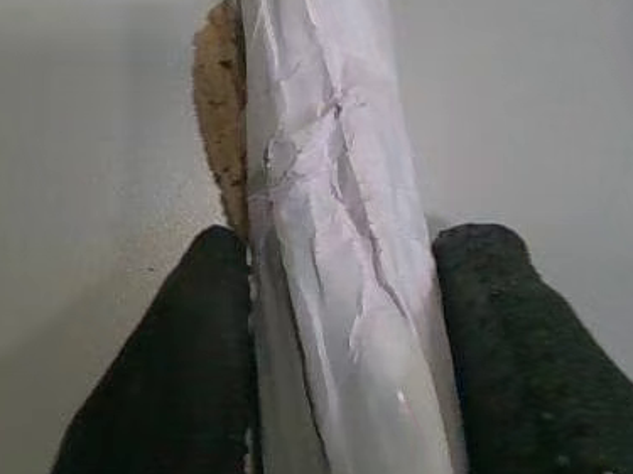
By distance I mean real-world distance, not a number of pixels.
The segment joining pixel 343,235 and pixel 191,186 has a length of 3.9 cm.
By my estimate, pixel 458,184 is 11.5 cm from the camera.
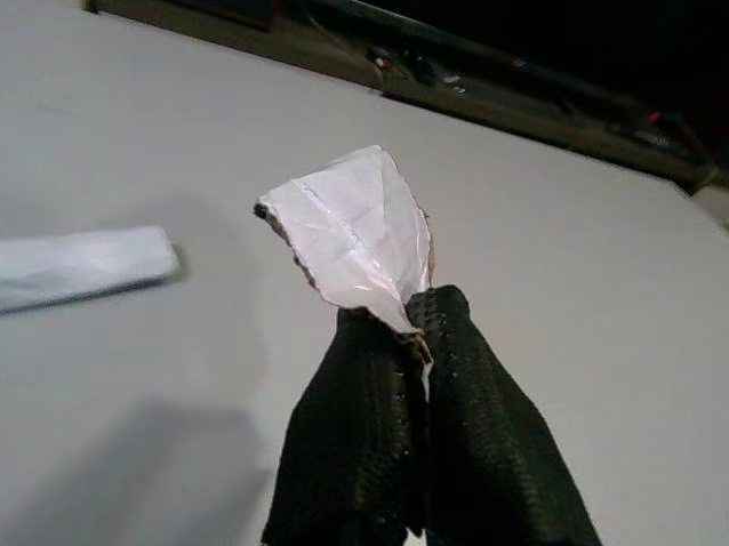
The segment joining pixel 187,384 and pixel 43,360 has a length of 5.2 cm.
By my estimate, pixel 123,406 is 17.0 cm from the camera.
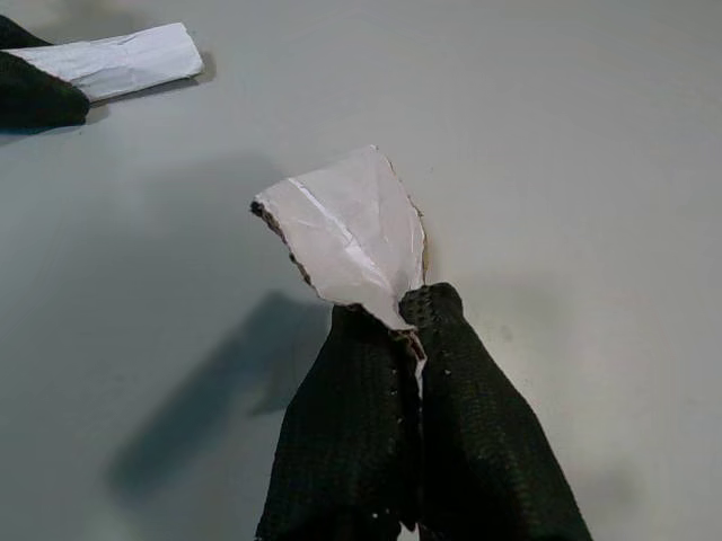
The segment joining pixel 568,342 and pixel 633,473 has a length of 4.0 cm.
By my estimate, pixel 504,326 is 14.7 cm from the camera.
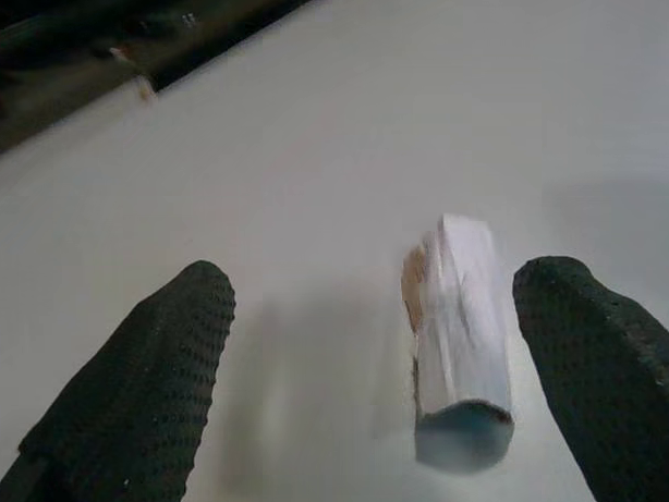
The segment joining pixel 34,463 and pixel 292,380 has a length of 12.3 cm.
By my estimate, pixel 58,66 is 85.8 cm from the camera.
